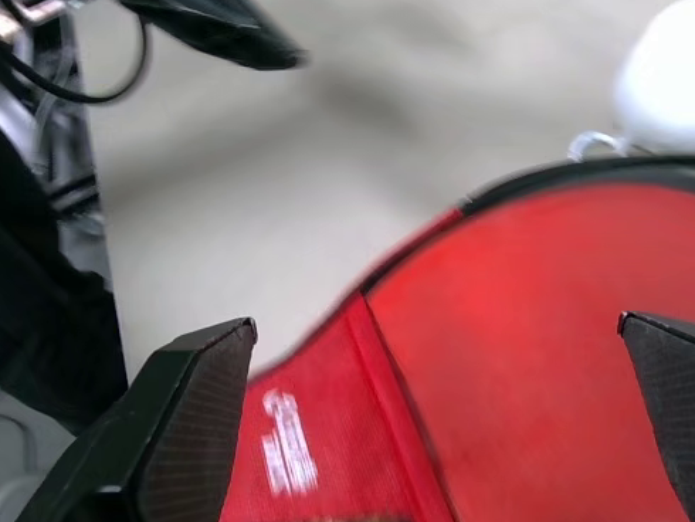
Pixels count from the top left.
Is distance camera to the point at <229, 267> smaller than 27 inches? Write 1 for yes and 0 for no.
1
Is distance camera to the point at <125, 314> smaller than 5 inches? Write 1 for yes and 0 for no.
0
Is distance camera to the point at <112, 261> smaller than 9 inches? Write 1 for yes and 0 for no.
0
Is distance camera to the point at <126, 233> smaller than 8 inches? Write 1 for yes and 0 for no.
0
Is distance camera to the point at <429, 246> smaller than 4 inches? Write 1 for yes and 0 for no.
0
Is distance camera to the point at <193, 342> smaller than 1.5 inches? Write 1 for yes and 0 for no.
0
